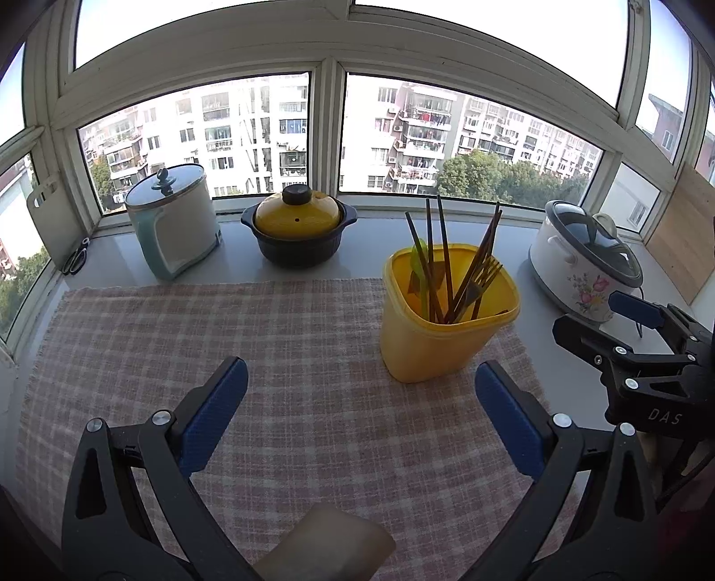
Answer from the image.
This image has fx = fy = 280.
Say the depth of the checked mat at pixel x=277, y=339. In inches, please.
14.4
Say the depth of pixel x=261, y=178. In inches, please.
22.5
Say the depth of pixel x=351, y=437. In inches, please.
11.0
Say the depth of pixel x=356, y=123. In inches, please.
20.0
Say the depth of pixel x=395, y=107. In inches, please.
19.2
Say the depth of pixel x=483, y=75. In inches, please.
15.1
